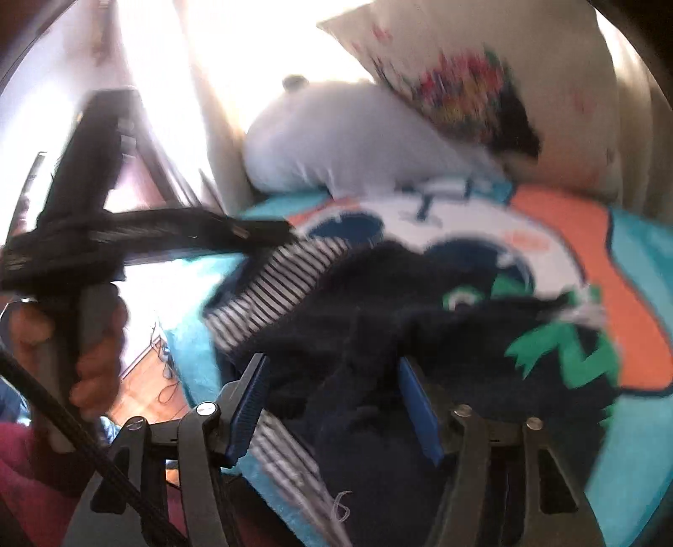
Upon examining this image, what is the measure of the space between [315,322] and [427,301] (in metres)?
0.07

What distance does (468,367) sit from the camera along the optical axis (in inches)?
4.30

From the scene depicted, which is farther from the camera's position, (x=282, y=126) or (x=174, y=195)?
(x=174, y=195)

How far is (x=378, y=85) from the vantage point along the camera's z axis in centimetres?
27.5

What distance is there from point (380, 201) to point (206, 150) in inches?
14.63

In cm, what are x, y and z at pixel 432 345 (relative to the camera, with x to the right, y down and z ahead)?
(4.9, 2.7, 11.8)

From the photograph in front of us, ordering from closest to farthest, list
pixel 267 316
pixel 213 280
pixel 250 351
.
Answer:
pixel 250 351 → pixel 267 316 → pixel 213 280

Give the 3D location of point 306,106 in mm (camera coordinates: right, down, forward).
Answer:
(-39, -274, 314)

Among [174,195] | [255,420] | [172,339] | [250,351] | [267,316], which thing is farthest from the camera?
[174,195]

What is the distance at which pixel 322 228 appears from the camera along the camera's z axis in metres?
0.32

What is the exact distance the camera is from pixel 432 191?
11.83 inches

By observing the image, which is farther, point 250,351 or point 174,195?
point 174,195

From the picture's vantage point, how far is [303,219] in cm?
35.8

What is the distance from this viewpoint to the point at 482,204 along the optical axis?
245mm

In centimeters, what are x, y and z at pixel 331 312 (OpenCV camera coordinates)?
(-0.1, 1.4, 17.0)

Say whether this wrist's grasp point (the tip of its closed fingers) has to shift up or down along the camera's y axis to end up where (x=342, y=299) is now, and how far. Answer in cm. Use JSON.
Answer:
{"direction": "up", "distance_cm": 3.1}

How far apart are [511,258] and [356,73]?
37.5cm

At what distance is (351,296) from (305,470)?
11.4cm

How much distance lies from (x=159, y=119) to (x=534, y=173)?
1.40 m

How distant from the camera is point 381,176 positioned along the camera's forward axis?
331 mm

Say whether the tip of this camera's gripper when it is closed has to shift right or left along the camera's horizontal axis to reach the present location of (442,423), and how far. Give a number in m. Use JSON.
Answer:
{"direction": "right", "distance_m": 0.034}

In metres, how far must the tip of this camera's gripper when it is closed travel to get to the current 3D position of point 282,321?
0.06

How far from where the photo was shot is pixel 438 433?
0.07 metres

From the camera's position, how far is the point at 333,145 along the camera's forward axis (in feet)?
1.05

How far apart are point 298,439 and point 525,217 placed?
281mm

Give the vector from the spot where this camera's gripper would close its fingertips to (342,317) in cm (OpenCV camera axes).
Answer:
(0.5, -2.0, 3.5)

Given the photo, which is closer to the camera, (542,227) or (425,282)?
(425,282)
